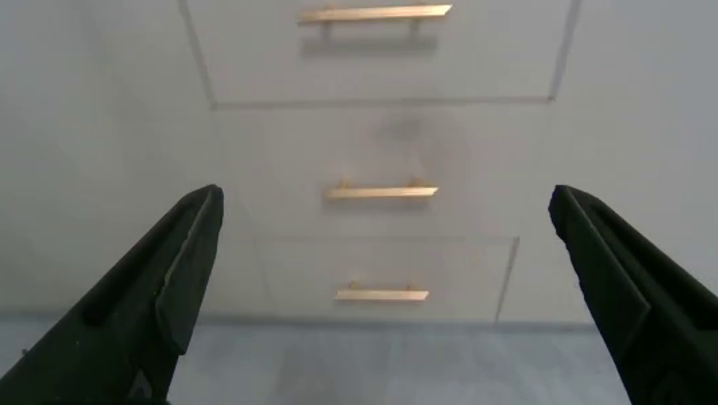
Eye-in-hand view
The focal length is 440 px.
- Tell me the distance between the spot at pixel column 138, row 79 and the drawers at pixel column 466, row 61. Answer in centimeters. No need to be exact. Digits only.
= 37
- Is the spot at pixel column 394, row 10 set back farther from the camera than the spot at pixel column 665, row 120?
= No.
- Which is nearest the camera out of the drawers at pixel column 466, row 61 and the spot at pixel column 427, row 248?
= drawers at pixel column 466, row 61
- how far apart the spot at pixel column 221, row 39 and the spot at pixel column 665, row 120
Answer in centimeters. No need to be exact. Digits only.
= 50
